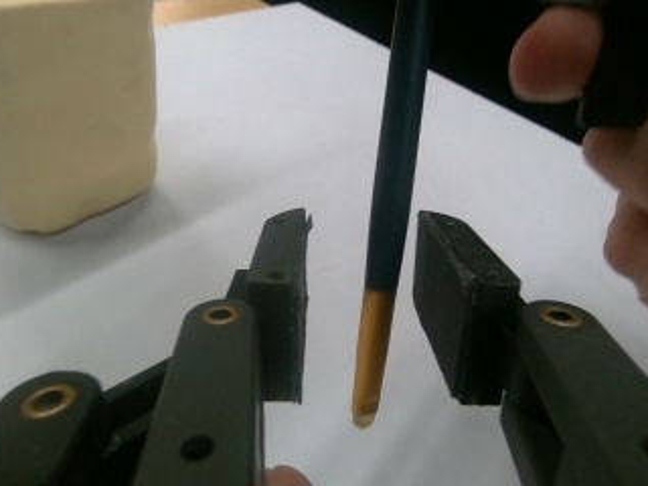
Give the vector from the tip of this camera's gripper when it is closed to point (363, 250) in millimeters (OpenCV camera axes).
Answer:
(15, 2, 153)

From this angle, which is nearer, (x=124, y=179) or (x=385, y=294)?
(x=385, y=294)

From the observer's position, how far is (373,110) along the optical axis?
1.285ft

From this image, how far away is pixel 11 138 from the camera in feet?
0.555

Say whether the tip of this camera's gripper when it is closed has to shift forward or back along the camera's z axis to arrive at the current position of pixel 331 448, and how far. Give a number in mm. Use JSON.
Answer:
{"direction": "forward", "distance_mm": 67}

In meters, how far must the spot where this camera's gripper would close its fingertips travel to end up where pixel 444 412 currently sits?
0.127

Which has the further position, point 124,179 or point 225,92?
point 225,92

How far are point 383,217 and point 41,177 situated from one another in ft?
0.545

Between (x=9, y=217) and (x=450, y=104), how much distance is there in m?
0.378

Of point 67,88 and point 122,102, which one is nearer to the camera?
point 67,88

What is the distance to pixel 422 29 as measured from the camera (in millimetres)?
82

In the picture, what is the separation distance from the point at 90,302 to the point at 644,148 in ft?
0.696

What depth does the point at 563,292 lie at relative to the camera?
10.92 inches

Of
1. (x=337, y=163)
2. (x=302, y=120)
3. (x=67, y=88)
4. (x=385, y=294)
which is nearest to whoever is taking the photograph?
(x=385, y=294)

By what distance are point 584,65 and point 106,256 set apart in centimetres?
21.0

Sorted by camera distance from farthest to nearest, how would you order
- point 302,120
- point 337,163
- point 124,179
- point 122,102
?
point 302,120, point 337,163, point 124,179, point 122,102

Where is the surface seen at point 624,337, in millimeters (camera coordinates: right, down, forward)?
(179, 56, 261)

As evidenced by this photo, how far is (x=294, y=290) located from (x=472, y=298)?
0.103 feet

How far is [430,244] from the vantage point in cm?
10.0

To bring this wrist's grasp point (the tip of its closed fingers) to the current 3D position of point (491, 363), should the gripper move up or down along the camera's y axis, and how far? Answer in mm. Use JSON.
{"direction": "down", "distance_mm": 20}

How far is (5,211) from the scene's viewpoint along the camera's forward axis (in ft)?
0.653

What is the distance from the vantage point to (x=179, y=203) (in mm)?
255

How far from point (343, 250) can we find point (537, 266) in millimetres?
134

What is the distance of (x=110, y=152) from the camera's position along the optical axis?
0.207 metres

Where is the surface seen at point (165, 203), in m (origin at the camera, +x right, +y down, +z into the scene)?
(-0.092, -0.023, 0.252)

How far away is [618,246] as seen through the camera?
0.395 ft

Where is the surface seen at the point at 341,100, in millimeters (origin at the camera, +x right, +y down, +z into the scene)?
(15, -127, 390)
